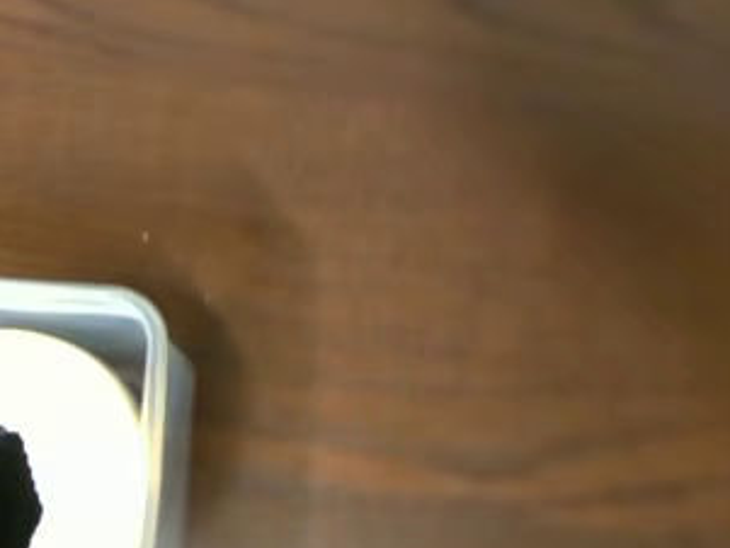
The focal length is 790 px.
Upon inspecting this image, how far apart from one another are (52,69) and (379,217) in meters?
0.190

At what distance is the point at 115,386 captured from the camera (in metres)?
0.300

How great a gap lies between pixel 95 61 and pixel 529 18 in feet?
0.754

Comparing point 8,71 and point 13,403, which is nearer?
point 13,403

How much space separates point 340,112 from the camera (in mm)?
398

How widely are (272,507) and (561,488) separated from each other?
128 millimetres

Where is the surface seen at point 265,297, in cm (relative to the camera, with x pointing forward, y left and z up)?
(37.8, 4.7, -1.0)

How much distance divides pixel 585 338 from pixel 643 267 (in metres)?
0.045

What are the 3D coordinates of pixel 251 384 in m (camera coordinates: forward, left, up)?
(0.369, 0.052, -0.050)

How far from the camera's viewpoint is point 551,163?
0.387 m

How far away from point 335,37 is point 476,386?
19.3cm

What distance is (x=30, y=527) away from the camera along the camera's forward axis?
0.102m

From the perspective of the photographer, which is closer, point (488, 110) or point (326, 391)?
point (326, 391)

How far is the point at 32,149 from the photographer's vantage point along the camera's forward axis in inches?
15.76

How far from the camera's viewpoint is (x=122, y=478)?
0.293 meters

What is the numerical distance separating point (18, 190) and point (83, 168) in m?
0.033

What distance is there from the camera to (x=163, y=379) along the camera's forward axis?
275 mm

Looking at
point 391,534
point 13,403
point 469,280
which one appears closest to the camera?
point 13,403

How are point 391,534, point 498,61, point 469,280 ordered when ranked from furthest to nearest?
point 498,61 → point 469,280 → point 391,534

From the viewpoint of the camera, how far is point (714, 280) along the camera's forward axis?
1.215 feet

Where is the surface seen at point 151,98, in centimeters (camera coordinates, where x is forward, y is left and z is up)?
(40.4, 10.9, 9.1)

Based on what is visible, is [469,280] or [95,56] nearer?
[469,280]

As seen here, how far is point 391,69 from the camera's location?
402 millimetres
